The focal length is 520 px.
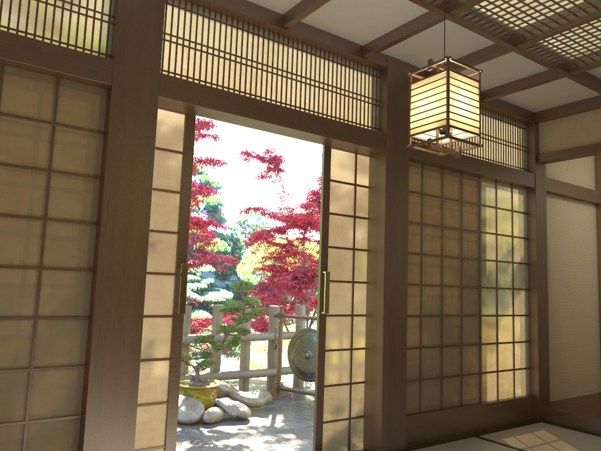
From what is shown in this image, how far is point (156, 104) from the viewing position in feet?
9.67

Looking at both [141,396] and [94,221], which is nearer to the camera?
[94,221]

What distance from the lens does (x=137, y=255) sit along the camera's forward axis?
9.25 feet

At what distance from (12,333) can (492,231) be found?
156 inches

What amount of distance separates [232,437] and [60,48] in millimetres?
3252

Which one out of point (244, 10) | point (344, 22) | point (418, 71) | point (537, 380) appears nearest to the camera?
point (418, 71)

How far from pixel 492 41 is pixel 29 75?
3.06 metres

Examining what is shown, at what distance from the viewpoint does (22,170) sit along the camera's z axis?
103 inches

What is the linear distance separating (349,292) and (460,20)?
2019mm

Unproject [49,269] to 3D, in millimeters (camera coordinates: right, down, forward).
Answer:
(-1277, 222, 2642)

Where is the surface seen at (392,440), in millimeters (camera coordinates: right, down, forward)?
(670, 1568, 3794)

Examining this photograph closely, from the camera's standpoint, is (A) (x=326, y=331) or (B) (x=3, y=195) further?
(A) (x=326, y=331)

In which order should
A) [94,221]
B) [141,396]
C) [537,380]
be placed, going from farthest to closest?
[537,380] > [141,396] > [94,221]

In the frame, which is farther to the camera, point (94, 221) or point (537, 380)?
point (537, 380)

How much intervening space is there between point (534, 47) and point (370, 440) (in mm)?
3123

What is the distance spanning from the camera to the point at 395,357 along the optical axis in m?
3.88

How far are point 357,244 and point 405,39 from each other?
1518 mm

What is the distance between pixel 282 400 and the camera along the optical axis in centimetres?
587

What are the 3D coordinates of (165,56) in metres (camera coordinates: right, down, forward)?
(-0.80, -1.00, 3.10)

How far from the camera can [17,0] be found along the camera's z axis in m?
2.66

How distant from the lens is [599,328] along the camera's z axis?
582 centimetres

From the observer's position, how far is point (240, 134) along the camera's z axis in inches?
408

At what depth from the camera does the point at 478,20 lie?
3.43 m
